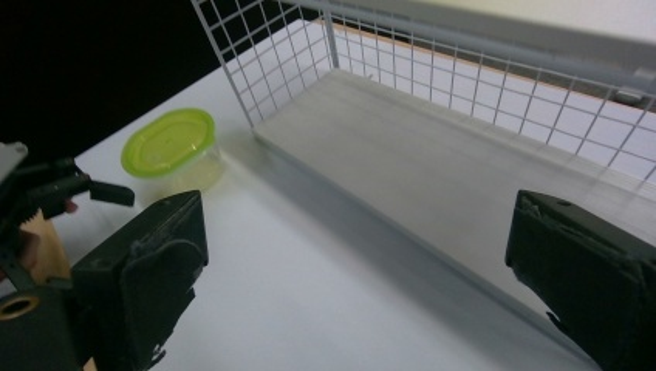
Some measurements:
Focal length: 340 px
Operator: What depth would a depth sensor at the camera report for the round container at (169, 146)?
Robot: Somewhere near 35.2 centimeters.
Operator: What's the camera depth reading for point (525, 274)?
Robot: I'd say 8.4 centimeters.
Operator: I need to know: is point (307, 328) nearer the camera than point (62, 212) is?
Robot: Yes
